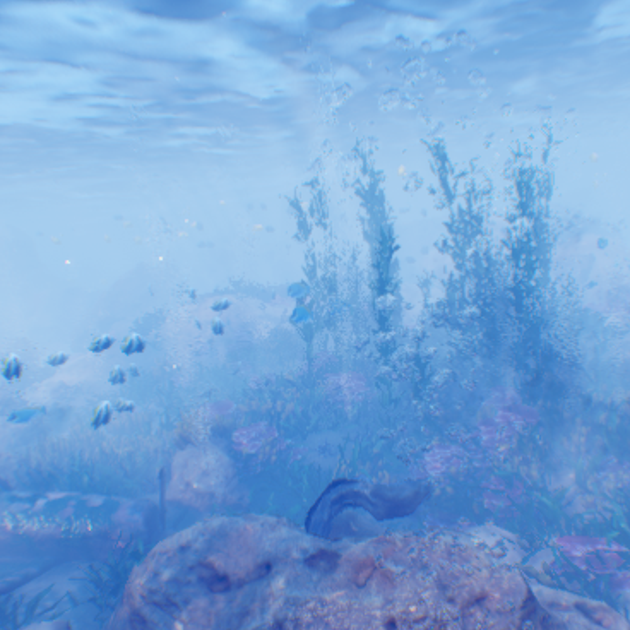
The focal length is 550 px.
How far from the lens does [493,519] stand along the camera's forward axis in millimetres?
10892

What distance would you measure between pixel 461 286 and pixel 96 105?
58.5ft

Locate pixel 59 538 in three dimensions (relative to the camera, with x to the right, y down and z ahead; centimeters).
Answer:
(-530, 468, 1132)

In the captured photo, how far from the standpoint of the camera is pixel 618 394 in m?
15.5

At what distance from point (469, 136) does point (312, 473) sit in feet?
130

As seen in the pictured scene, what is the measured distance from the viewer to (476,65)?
25.3 metres

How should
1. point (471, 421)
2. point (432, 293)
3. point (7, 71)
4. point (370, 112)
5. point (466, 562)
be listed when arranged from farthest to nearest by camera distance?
point (432, 293), point (370, 112), point (7, 71), point (471, 421), point (466, 562)

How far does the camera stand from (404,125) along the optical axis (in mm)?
38017

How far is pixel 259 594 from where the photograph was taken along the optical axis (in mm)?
7080

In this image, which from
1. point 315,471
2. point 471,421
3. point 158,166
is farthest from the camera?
point 158,166

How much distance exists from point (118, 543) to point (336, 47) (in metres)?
17.9

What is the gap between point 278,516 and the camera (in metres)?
8.56

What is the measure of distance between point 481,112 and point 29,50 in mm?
27697

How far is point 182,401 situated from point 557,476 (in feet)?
48.4

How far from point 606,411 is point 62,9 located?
17172mm

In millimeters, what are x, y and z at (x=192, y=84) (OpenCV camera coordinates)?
(-4950, -9323, 23128)

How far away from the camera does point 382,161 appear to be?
186 feet

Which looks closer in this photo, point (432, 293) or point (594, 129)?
point (432, 293)

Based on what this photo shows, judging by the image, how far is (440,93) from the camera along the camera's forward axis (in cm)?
2977

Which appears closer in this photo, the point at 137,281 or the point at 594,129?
the point at 137,281

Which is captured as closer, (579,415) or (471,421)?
(579,415)

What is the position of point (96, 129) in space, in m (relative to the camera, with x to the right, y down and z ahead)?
(-11.01, -9.31, 28.71)

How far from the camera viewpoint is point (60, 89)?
2182 cm
